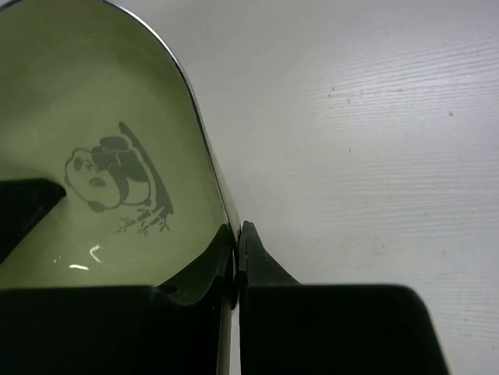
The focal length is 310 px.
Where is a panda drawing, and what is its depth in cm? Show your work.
Location: (113, 175)
Edge pixels: (94, 147), (146, 235)
Span in pixels = sqrt((146 - 94)**2 + (235 - 147)**2) = 102 px
True span ~ 5.5 cm
Depth = focal length * true span / span in pixels = 310 * 5.5 / 102 = 16.7 cm
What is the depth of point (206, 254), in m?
0.10
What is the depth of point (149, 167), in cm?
16.5
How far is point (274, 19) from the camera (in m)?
0.30
